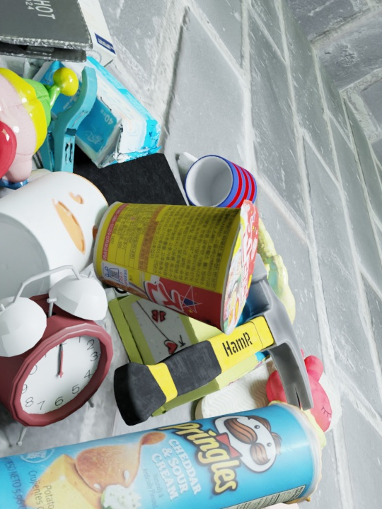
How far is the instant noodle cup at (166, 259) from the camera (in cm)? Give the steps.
Opposite edges: (93, 258), (256, 258)
True size ≈ 12.9 cm
Apparent size = 256 - 93 = 163 px
Focal length ≈ 650 px
Distance from the camera = focal length * true size / apparent size = 650 * 12.9 / 163 = 51.4 cm
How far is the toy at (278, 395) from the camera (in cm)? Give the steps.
Opposite edges: (306, 357), (323, 446)
True size ≈ 10.1 cm
Apparent size = sqrt((323 - 306)^2 + (446 - 357)^2) = 91 px
Distance from the camera = focal length * true size / apparent size = 650 * 10.1 / 91 = 72.1 cm
